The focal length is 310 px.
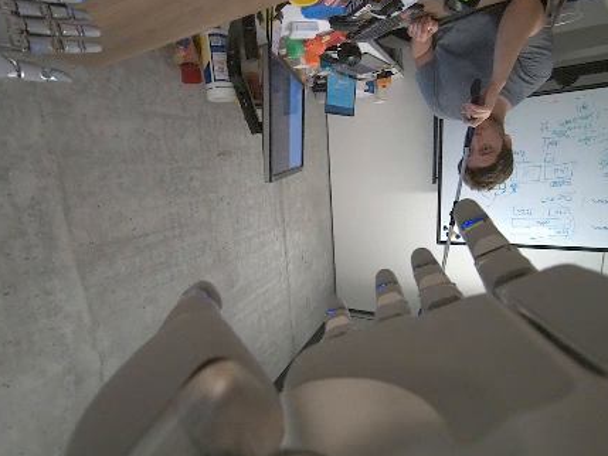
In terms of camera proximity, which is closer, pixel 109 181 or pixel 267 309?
pixel 109 181

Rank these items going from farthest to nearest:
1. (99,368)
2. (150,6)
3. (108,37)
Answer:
1. (99,368)
2. (108,37)
3. (150,6)

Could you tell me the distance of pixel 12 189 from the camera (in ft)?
2.664

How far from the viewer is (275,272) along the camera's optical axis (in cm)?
188.1

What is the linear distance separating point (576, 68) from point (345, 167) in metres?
1.357

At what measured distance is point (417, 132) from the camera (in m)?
2.130

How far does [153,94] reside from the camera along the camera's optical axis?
1.156 meters

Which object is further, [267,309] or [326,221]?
[326,221]

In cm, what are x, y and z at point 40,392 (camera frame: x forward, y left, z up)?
(85.6, 73.2, -42.2)

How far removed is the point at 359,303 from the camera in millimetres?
2579

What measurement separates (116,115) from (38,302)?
1.872ft

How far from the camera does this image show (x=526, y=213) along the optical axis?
5.986 feet

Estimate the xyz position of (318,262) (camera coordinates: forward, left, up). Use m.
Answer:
(2.364, -0.107, -0.245)

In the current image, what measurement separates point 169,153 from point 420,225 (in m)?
1.707

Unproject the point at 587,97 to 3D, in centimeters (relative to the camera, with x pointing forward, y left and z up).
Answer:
(161.4, -143.3, 60.6)

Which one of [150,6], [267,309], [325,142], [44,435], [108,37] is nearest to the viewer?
[150,6]

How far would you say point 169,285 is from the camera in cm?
123.6

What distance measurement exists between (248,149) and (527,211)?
63.52 inches

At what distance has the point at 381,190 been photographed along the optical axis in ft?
7.604

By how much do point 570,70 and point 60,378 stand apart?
2452 millimetres

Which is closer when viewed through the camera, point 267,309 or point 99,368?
point 99,368

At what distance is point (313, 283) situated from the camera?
2318 mm

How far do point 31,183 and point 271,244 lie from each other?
1139 mm
